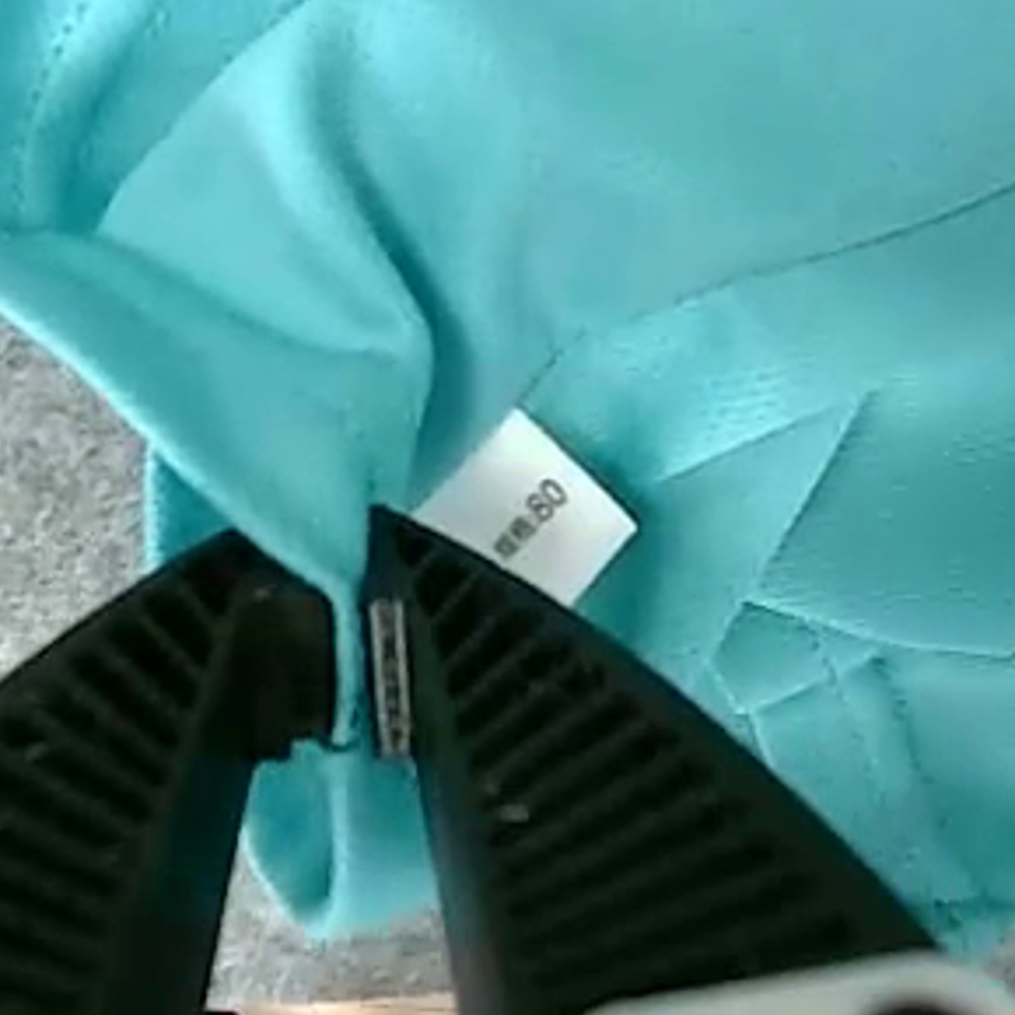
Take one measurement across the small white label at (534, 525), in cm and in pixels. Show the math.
Actual size ≈ 1.8 cm
Opposite edges: (465, 459), (591, 580)
Size in pixels = sqrt((591 - 465)^2 + (580 - 459)^2) = 175 px
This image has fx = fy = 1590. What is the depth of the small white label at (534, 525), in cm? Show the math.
Depth = focal length * actual size / size in pixels = 1590 * 1.8 / 175 = 16.4 cm
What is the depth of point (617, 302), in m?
0.15
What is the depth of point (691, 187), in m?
0.15
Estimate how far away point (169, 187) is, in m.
0.15
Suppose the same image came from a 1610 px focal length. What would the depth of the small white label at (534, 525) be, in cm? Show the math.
Depth = focal length * actual size / size in pixels = 1610 * 1.8 / 175 = 16.6 cm
